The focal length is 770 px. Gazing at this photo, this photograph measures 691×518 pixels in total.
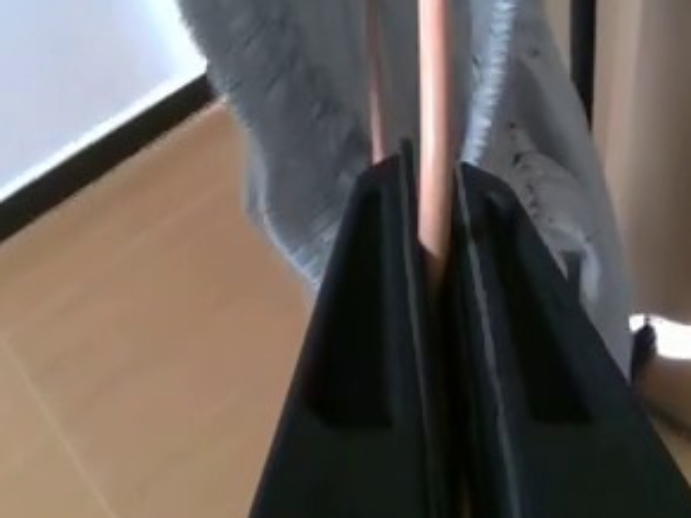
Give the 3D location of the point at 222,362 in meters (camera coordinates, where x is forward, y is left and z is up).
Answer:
(1.447, 0.226, -0.191)

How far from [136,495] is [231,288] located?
0.43m

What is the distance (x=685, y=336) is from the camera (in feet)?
3.95

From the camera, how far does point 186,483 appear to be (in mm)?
1298

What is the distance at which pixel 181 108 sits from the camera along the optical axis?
196.8 centimetres

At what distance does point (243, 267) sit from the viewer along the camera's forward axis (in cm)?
158.9

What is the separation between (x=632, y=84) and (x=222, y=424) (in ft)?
2.88

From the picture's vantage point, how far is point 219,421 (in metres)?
1.36

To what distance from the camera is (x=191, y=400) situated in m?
1.41

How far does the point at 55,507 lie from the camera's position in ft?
4.35

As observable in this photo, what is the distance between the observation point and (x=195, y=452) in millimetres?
1332

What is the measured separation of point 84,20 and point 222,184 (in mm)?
474

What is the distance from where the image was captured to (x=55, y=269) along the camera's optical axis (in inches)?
67.61

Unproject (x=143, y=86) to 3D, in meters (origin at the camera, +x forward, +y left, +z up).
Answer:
(1.900, 0.496, 0.423)

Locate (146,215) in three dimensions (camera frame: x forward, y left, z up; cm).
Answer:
(176.9, 45.1, 9.9)
